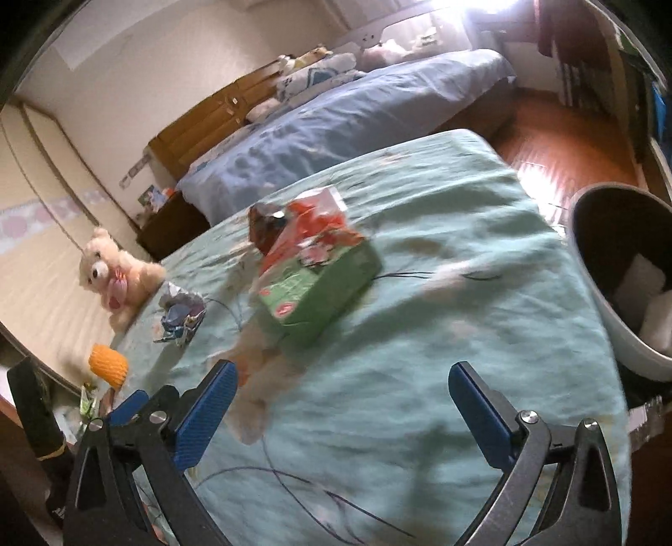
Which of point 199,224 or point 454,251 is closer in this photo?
point 454,251

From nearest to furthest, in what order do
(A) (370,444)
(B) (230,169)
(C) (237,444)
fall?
(A) (370,444)
(C) (237,444)
(B) (230,169)

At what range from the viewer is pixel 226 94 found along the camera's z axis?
1.761m

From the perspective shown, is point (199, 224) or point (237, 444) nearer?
point (237, 444)

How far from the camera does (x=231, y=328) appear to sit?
0.766ft

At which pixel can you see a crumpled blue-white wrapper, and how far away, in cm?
(181, 315), 25.3 cm

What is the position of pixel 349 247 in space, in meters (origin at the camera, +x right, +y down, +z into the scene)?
(0.005, -0.029, 0.179)

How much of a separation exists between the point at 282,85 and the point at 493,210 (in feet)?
5.863

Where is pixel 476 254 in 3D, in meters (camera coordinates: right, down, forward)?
(0.091, -0.023, 0.158)

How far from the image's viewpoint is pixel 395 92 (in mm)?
588

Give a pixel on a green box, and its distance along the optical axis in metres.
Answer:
(319, 286), 0.169 metres

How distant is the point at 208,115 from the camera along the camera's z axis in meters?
1.756

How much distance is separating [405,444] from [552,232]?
16.9cm

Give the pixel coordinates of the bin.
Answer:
[622,294]

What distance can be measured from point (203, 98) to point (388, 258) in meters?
2.687

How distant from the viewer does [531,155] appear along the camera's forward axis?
0.888 m

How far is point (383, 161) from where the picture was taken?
0.999 ft

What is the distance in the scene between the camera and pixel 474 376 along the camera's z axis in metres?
0.089

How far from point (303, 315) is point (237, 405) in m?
0.090

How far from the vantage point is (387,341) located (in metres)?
0.153
